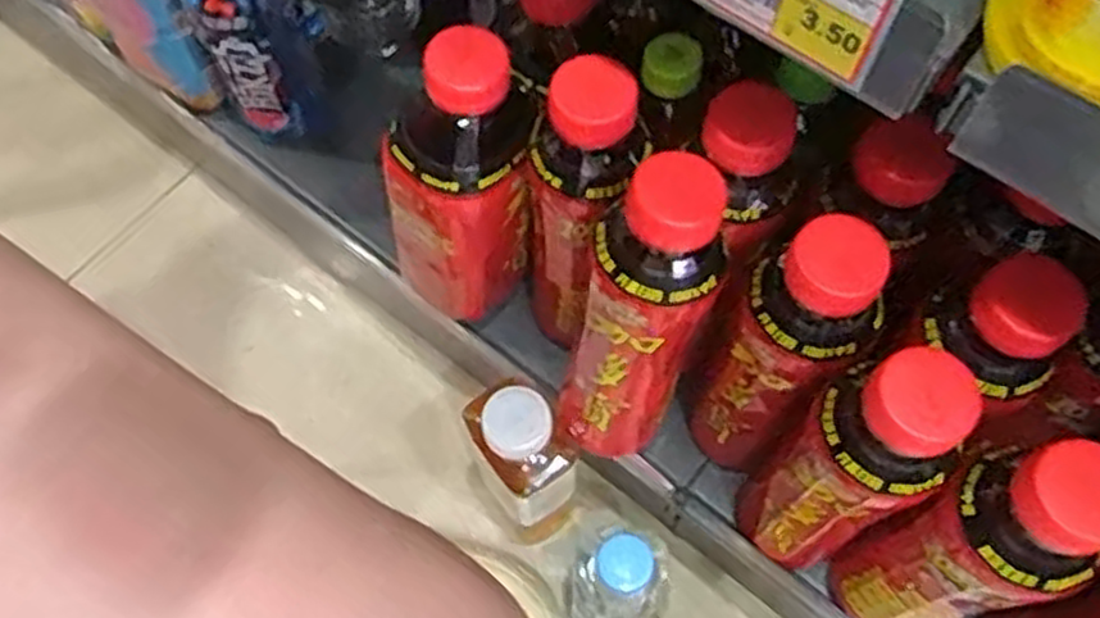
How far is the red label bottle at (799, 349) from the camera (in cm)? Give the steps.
Endpoints: (883, 236), (689, 431)
Actual size ≈ 14.0 cm
Size in the image = sqrt((883 - 689)^2 + (431 - 236)^2) = 275 px
Focal length ≈ 920 px
Distance = focal length * actual size / size in the image = 920 * 14.0 / 275 = 46.8 cm
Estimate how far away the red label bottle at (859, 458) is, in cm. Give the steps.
Endpoints: (738, 524), (977, 381)
Actual size ≈ 13.5 cm
Size in the image = sqrt((977 - 738)^2 + (524 - 381)^2) = 279 px
Distance = focal length * actual size / size in the image = 920 * 13.5 / 279 = 44.5 cm
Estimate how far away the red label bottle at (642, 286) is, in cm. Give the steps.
Endpoints: (679, 151), (613, 459)
Actual size ≈ 16.0 cm
Size in the image = sqrt((679 - 613)^2 + (459 - 151)^2) = 315 px
Distance = focal length * actual size / size in the image = 920 * 16.0 / 315 = 46.7 cm
